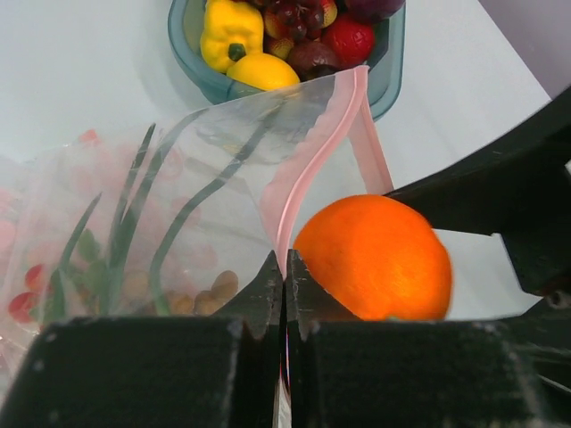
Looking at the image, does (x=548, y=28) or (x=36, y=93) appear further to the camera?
(x=548, y=28)

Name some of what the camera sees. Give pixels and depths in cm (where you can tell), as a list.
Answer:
- green stalk (172, 229): 33.1 cm
- lemon (261, 71): 35.8 cm
- zip-top bag (107, 196): 34.6 cm
- yellow pepper (230, 27): 36.4 cm
- zipper (357, 134)

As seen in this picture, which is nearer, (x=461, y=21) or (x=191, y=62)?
(x=191, y=62)

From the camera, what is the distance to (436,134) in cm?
46.4

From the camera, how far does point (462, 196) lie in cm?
17.1

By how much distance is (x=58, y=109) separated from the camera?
35.3cm

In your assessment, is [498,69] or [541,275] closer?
[541,275]

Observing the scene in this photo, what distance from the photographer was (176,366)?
31mm

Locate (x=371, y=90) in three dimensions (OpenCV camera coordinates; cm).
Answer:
(9.2, -13.6, 39.0)

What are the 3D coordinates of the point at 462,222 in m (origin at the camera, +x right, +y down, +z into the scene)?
(0.093, 0.006, 0.186)

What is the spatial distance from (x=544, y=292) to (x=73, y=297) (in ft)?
1.16

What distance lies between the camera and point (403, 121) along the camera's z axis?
458 mm

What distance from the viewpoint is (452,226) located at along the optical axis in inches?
7.42

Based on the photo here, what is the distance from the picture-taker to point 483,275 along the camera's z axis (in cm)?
41.2

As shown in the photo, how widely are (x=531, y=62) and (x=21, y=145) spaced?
72.6 centimetres

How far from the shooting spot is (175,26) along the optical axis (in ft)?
1.08

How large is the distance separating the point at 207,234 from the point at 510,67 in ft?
1.78

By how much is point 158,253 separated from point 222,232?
0.07 meters
